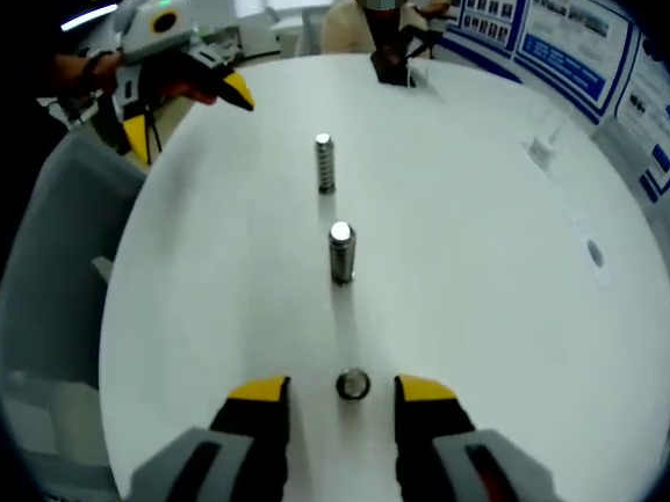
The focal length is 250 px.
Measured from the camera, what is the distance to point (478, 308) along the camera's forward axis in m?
0.162

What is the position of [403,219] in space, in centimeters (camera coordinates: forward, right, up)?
(20.6, 5.9, 2.8)

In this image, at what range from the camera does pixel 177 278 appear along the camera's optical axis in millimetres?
182

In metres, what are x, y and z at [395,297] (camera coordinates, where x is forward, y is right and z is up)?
(0.170, 0.043, -0.033)

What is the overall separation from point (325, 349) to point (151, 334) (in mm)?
151

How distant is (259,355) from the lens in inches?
5.93

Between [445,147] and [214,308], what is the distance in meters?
0.305

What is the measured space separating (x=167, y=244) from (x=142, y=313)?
2.89 inches

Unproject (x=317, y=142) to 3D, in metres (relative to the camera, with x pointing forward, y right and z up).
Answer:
(0.176, -0.014, 0.085)

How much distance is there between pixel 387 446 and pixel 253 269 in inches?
6.39

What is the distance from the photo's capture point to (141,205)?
236mm

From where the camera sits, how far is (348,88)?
361 mm

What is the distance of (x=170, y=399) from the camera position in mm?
129

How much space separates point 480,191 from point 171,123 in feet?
10.165

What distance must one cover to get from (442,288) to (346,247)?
91mm

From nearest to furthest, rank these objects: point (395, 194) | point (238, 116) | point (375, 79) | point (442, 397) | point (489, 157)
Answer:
1. point (442, 397)
2. point (395, 194)
3. point (489, 157)
4. point (238, 116)
5. point (375, 79)

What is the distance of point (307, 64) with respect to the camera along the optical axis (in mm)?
466

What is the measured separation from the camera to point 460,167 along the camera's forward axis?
245 mm

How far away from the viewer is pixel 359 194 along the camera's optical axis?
0.222 metres

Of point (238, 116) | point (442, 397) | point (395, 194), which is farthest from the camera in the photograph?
point (238, 116)

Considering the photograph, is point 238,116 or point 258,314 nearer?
point 258,314

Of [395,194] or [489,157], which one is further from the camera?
[489,157]
